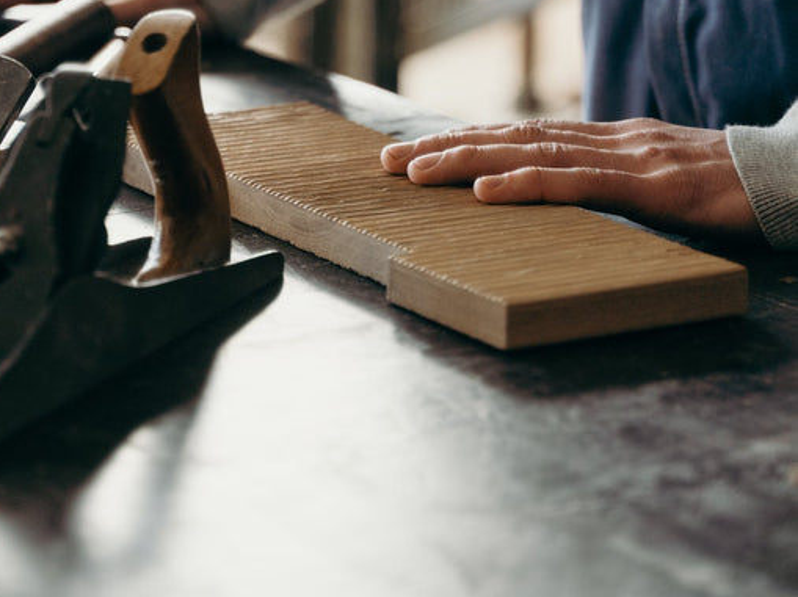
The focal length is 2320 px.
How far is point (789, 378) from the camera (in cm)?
83.0
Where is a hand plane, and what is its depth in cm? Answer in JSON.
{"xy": [30, 289], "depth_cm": 79.2}
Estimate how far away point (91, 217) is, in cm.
80.5
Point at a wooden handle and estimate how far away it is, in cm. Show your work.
Position in the image: (176, 146)
Opposite edges: (157, 11), (195, 268)
Span in the image = sqrt((195 - 157)^2 + (268 - 11)^2) = 260 px
Real span ≈ 9.9 cm
Depth = focal length * real span / span in the image = 2320 * 9.9 / 260 = 88.3 cm
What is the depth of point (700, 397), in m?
0.812
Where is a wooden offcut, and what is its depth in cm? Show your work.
Position in the image: (460, 240)
Opposite edges: (130, 151), (742, 311)
Span in the image = sqrt((742 - 130)^2 + (311 - 151)^2) = 633 px
Real span ≈ 24.6 cm
Depth = focal length * real span / span in the image = 2320 * 24.6 / 633 = 90.2 cm
